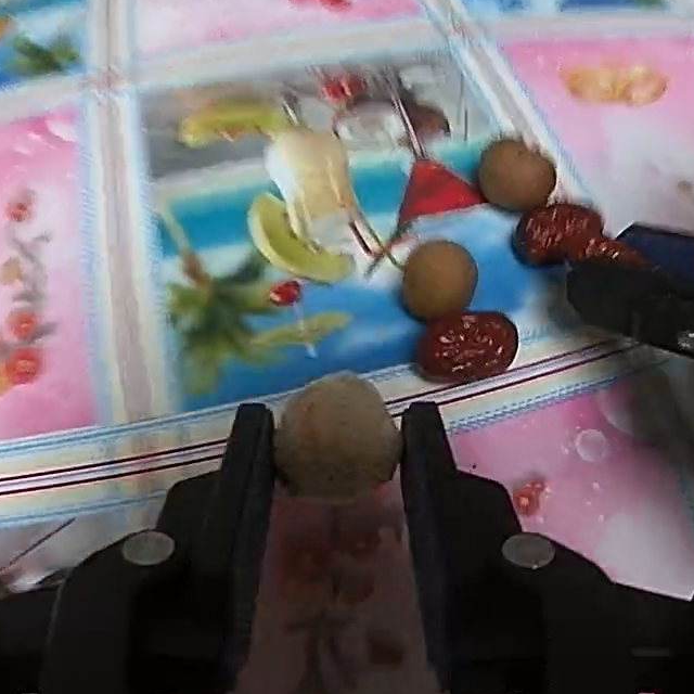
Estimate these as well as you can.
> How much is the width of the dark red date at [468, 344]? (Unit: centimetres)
1.8
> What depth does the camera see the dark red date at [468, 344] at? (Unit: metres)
0.169
